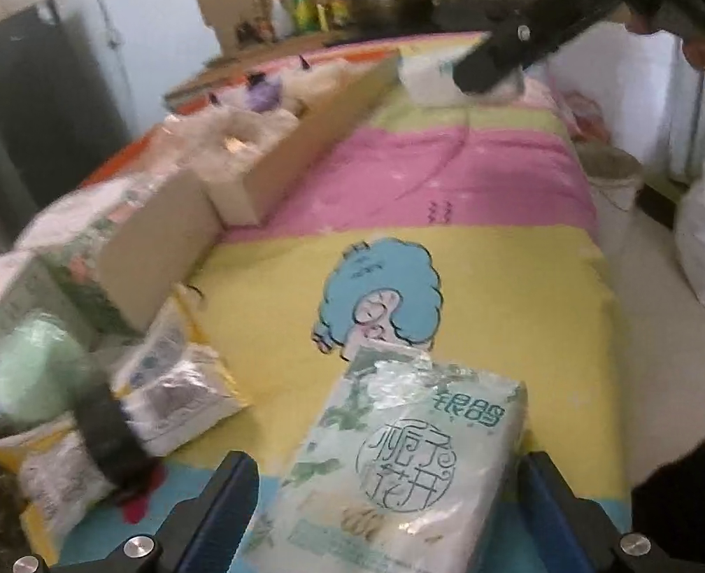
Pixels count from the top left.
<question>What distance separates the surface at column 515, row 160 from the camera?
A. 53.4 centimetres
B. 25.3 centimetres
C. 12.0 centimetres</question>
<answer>B</answer>
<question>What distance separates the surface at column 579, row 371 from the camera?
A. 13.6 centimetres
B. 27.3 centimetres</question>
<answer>A</answer>
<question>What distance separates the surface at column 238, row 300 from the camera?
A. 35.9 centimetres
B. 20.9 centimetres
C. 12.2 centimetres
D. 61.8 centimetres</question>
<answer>B</answer>
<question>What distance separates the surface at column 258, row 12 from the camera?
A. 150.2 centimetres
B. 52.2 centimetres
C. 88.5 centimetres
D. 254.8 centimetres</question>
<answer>A</answer>
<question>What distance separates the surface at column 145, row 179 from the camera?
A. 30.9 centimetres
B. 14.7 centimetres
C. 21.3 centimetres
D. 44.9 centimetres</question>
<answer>C</answer>
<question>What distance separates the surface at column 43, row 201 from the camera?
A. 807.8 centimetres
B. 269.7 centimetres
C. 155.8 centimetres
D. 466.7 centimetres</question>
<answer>C</answer>
